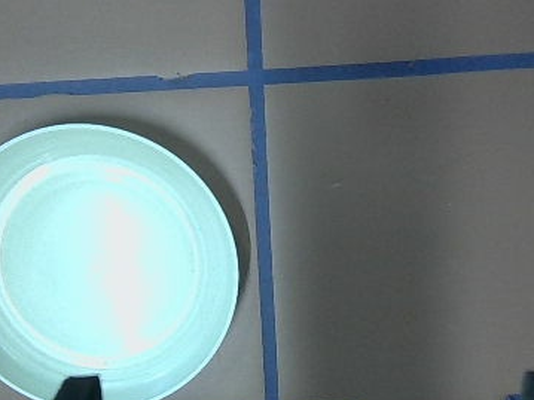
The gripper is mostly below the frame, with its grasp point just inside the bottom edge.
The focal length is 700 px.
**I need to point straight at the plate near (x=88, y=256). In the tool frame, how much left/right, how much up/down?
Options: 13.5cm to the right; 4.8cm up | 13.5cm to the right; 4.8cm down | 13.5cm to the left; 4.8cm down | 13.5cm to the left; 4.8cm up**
13.5cm to the left; 4.8cm down

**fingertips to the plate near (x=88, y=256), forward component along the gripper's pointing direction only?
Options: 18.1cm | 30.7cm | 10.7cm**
30.7cm

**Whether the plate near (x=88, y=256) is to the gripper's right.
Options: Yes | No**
No

